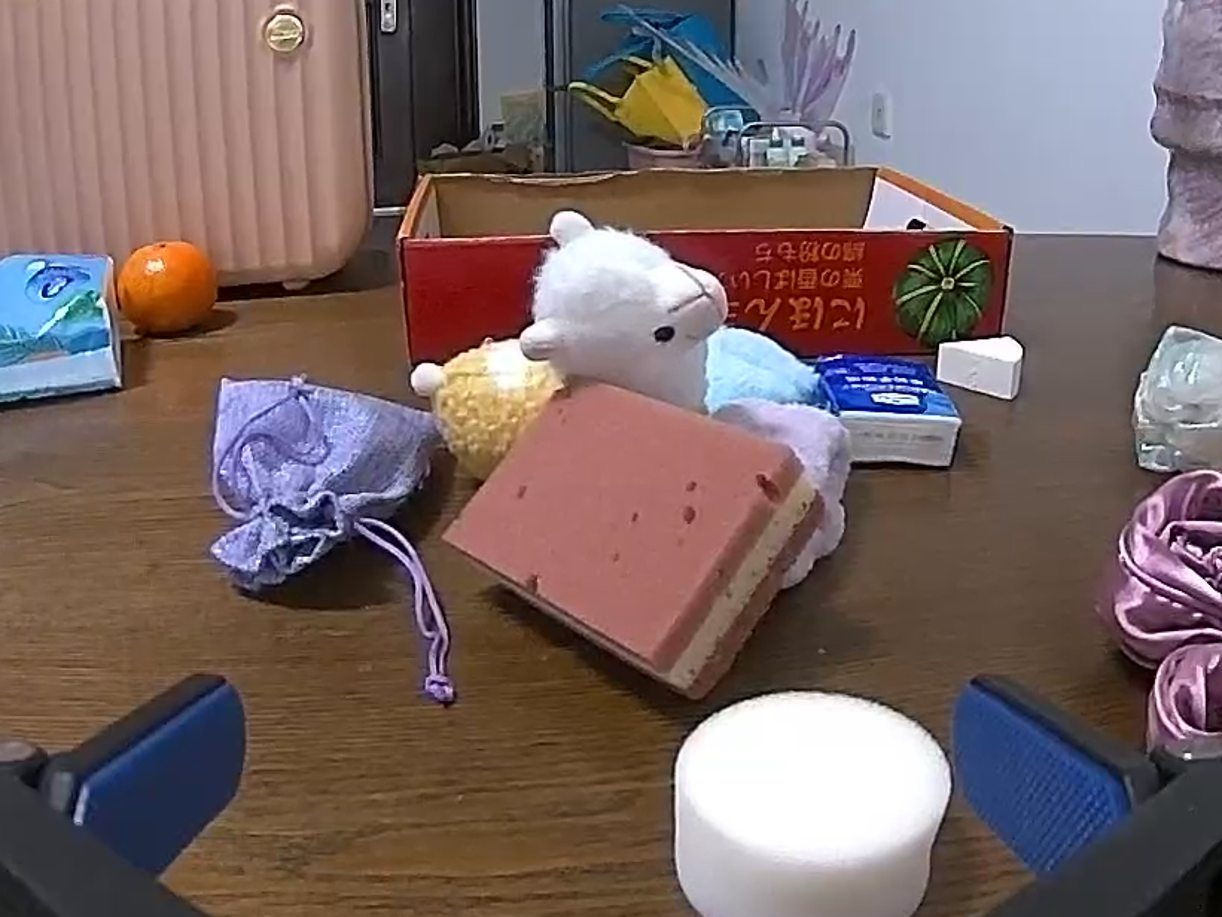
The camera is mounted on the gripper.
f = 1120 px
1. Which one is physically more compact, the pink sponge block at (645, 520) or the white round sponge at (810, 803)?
The white round sponge
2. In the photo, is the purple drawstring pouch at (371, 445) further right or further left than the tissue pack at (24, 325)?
Right
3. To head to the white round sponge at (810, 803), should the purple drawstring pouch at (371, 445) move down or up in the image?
Down
